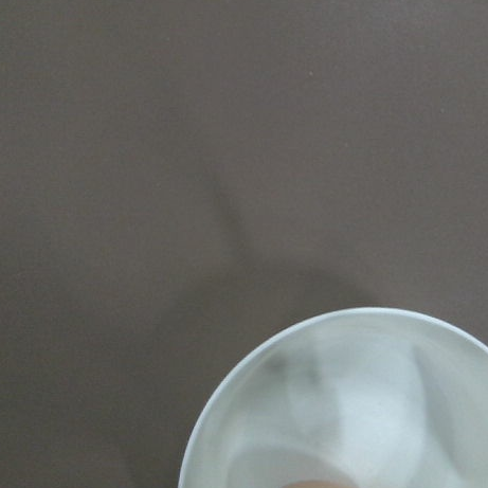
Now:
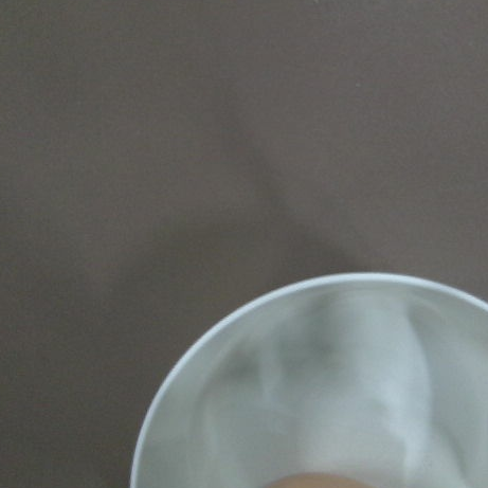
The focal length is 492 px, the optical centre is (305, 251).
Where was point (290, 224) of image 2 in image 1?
[291, 263]
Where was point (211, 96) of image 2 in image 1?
[225, 154]
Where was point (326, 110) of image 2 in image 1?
[323, 166]
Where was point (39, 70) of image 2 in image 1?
[79, 130]
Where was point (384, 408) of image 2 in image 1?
[372, 423]
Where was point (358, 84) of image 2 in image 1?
[350, 144]
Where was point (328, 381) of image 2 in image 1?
[323, 399]
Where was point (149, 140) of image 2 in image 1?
[172, 190]
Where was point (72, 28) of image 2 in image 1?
[108, 95]
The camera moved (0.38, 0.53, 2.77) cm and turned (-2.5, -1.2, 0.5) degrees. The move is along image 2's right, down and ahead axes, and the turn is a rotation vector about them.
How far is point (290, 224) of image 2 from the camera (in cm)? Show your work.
Match in image 1: (291, 263)
Lens distortion: small
Corrected for the turn = (291, 263) rotated by (2.5, 1.2, -0.5) degrees = (301, 242)
Parallax in y = 242 - 224 = 18 px
Pixels from centre = 242 - 251 = -9 px
Depth = (focal length * move down - pixels from centre * move ahead) / parallax = (492 * 0.53 - (-9) * 2.77) / 18 = (260.76 - (-24.93)) / 18 = 285.69 / 18 = 15.9 cm
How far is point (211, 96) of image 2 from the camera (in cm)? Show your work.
Match in image 1: (225, 154)
Lens distortion: small
Corrected for the turn = (225, 154) rotated by (2.5, 1.2, -0.5) degrees = (234, 133)
Parallax in y = 133 - 96 = 37 px
Pixels from centre = 133 - 251 = -118 px
Depth = (focal length * move down - pixels from centre * move ahead) / parallax = (492 * 0.53 - (-118) * 2.77) / 37 = (260.76 - (-326.86)) / 37 = 587.62 / 37 = 15.9 cm
